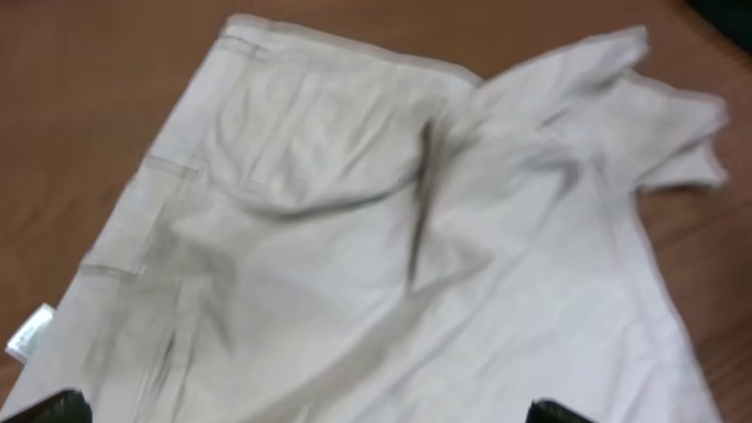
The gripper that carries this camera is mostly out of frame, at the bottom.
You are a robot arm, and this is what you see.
Question: From the jaws, how far left or right is the small white tag near column 24, row 339?
A. left by 202 millimetres
B. right by 202 millimetres
Answer: A.

Question: From the jaws, how far left or right is the pale cloth near column 302, row 373?
Answer: Left by 6 millimetres

Question: How far forward is the pale cloth near column 302, row 373, measured from the fingertips along where the gripper points?
A. 186 millimetres
B. 86 millimetres
Answer: A.

Question: What's the approach distance from the fingertips to the small white tag near column 24, row 339?
A. 335 millimetres
B. 190 millimetres
C. 107 millimetres
D. 61 millimetres
Answer: B.

